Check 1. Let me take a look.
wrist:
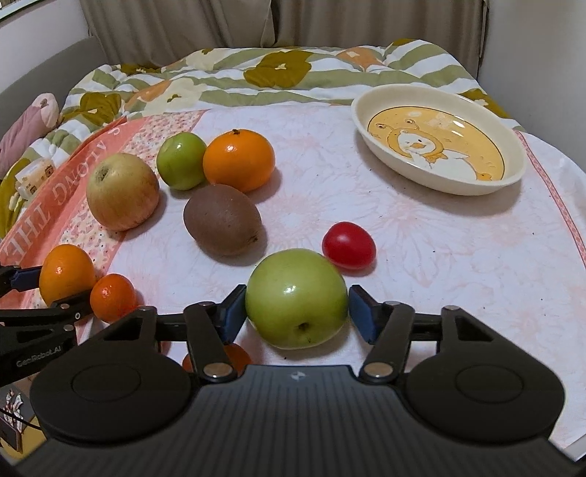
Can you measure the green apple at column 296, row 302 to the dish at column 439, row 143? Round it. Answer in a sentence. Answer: Taking depth into account, the green apple at column 296, row 302 and the dish at column 439, row 143 are 10 inches apart.
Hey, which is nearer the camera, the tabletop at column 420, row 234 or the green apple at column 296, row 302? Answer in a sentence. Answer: The nearer to the camera, of the tabletop at column 420, row 234 and the green apple at column 296, row 302, is the green apple.
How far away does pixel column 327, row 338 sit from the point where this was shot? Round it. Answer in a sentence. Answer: The scene depth at pixel column 327, row 338 is 5 inches.
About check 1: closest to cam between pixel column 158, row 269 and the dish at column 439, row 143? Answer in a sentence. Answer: For pixel column 158, row 269 versus the dish at column 439, row 143, closer to the camera is pixel column 158, row 269.
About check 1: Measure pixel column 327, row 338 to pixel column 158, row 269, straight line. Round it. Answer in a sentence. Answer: The distance separating pixel column 327, row 338 and pixel column 158, row 269 is roughly 6 inches.
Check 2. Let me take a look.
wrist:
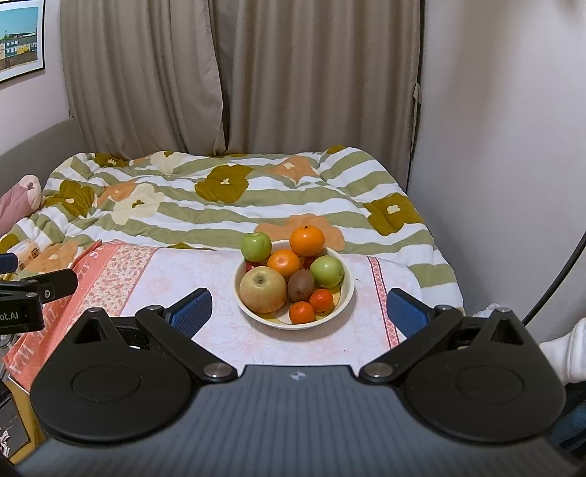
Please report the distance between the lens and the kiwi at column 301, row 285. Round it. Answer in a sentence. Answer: The distance between the camera and the kiwi at column 301, row 285 comes out to 16 inches.
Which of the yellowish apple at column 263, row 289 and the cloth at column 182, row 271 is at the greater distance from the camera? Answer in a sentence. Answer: Of the yellowish apple at column 263, row 289 and the cloth at column 182, row 271, the one sitting further away is the cloth.
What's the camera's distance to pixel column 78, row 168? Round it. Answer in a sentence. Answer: The depth of pixel column 78, row 168 is 43 inches.
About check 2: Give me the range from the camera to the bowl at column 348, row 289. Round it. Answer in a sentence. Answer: Looking through the camera, the bowl at column 348, row 289 is about 16 inches away.
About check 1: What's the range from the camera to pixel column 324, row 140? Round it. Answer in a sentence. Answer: The depth of pixel column 324, row 140 is 11 inches.
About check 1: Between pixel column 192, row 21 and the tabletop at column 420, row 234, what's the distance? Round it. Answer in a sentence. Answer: The direct distance between pixel column 192, row 21 and the tabletop at column 420, row 234 works out to 56 inches.
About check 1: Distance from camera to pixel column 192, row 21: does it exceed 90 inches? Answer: nope
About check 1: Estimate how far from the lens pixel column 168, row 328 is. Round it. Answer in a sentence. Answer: In camera coordinates, pixel column 168, row 328 has a depth of 3 inches.
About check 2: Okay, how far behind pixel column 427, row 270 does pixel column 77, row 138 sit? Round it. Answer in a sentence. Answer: The depth offset of pixel column 77, row 138 relative to pixel column 427, row 270 is 23 inches.
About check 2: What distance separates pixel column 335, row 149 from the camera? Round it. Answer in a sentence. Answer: In camera coordinates, pixel column 335, row 149 has a depth of 50 inches.
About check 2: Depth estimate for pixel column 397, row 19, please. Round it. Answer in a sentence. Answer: The distance between the camera and pixel column 397, row 19 comes out to 40 inches.
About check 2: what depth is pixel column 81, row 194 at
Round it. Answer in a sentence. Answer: The depth of pixel column 81, row 194 is 40 inches.
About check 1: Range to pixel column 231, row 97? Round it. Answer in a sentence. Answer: The distance between the lens and pixel column 231, row 97 is 30 inches.
